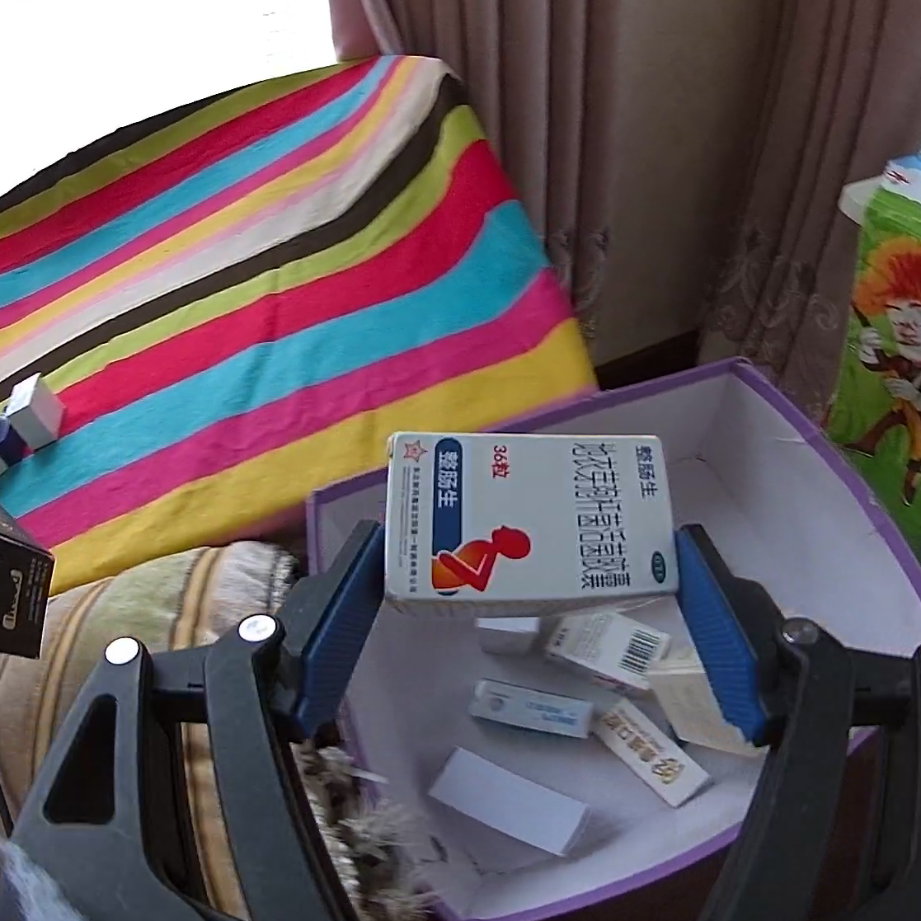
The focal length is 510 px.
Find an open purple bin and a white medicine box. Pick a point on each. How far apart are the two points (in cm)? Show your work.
Open purple bin: pixel (813, 459), depth ≈ 29.3 cm
White medicine box: pixel (533, 521), depth ≈ 10.9 cm
Difference across the image ≈ 18.4 cm
Depth difference = 29.3 - 10.9 = 18.4 cm
Total distance = sqrt(difference across the image^2 + depth difference^2) = sqrt(18.4^2 + 18.4^2) = 26.0 cm
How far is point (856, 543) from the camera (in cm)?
26.6
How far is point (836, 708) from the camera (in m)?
0.05
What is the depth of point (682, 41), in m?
0.58
